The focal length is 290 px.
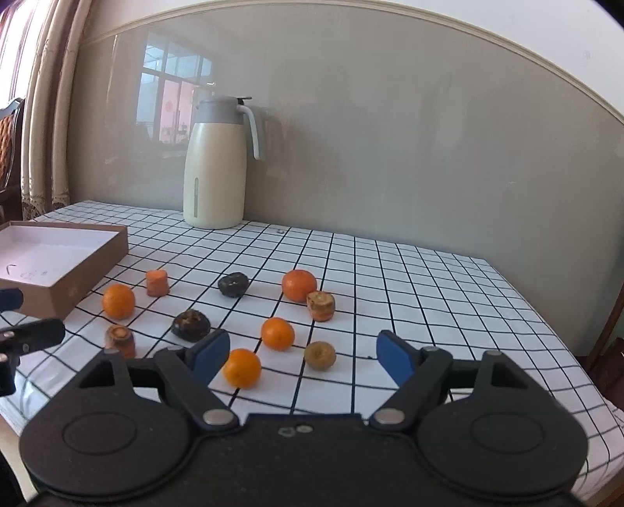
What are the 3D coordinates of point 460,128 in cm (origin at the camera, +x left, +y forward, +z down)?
(-33.9, 52.3, -29.9)

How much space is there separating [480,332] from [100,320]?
46.2cm

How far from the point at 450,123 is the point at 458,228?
0.242m

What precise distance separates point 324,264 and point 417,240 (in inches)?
10.99

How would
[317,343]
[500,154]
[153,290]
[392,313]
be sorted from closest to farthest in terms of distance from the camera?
1. [317,343]
2. [153,290]
3. [392,313]
4. [500,154]

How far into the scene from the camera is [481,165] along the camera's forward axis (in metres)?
0.542

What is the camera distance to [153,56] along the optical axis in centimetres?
53.9

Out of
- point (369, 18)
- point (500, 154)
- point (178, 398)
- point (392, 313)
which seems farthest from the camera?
point (500, 154)

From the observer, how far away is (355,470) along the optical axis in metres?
0.042

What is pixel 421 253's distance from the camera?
0.585 m

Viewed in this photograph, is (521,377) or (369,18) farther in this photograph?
(369,18)

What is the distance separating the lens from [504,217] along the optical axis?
572mm

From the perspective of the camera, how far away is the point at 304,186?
621 millimetres

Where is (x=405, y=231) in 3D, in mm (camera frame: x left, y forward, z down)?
(-223, 626, -75)

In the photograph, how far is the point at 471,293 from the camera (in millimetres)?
434

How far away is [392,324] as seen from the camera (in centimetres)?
33.1

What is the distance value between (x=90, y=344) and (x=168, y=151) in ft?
1.855

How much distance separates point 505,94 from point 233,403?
0.768 m

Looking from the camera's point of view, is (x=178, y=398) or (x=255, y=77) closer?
(x=178, y=398)

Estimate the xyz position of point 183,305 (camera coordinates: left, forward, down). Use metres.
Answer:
(0.142, 0.314, 0.048)

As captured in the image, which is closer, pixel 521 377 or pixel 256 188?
pixel 521 377

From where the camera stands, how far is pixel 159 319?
28.3 cm

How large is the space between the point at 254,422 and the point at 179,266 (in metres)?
0.390
